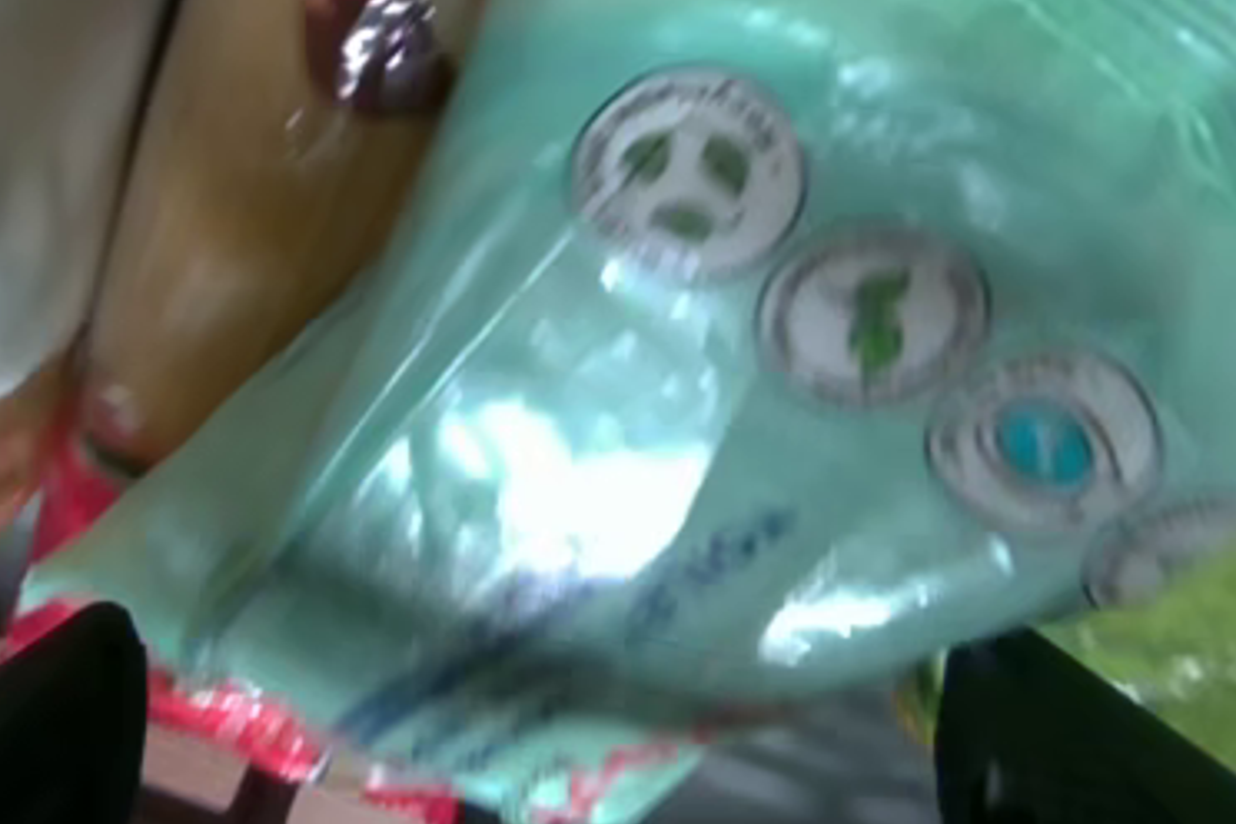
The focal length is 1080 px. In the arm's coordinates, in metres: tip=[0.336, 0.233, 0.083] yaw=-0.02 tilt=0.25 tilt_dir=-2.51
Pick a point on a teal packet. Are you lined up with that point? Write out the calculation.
Teal packet: at (928, 264)
Where the gripper would land: (513, 663)
Gap right in the picture: about 0.026 m
Gap up in the picture: about 0.043 m
Picture right, in the arm's axes = (cos(yaw), sin(yaw)) = (cos(-0.02), sin(-0.02)) = (1.000, -0.020)
Picture up, in the arm's axes = (-sin(yaw), cos(yaw)) = (0.020, 1.000)
Move = gap right * picture right + gap up * picture up = 0.026 * (1.000, -0.020) + 0.043 * (0.020, 1.000) = (0.027, 0.042) m
New position = tip + move = (0.336, 0.233) + (0.027, 0.042) = (0.363, 0.275) m
Length of the move = sqrt(0.027^2 + 0.042^2) = 0.050 m
Lined up (within 0.02 m)? 0.050 >= 0.02, so no
